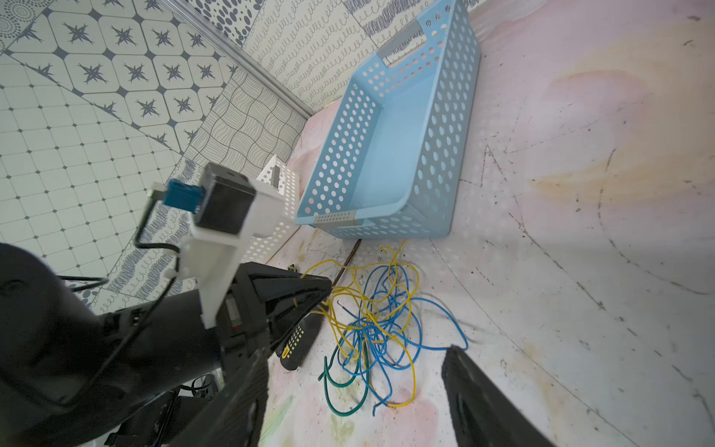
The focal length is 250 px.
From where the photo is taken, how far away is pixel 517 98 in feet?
0.892

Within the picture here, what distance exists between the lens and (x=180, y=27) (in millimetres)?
684

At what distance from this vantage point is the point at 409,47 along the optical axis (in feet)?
1.278

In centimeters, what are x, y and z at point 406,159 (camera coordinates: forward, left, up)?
(36.3, -7.6, 8.0)

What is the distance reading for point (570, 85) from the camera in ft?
0.770

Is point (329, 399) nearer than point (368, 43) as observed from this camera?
Yes

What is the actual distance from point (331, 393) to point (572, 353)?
0.769 feet

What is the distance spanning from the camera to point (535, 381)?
16.6 centimetres

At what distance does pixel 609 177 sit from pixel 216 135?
0.835 metres

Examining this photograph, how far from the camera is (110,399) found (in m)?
0.138

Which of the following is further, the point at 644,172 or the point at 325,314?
the point at 325,314

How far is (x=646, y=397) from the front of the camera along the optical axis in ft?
0.435

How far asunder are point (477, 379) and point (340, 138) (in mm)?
393

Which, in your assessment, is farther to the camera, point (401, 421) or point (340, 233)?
point (340, 233)

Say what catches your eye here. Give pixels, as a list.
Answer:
- green cable (345, 414)

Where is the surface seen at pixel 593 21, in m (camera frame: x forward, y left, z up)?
(0.244, -0.235, 0.180)

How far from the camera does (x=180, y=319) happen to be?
166mm

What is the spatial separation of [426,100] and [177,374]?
0.416 meters
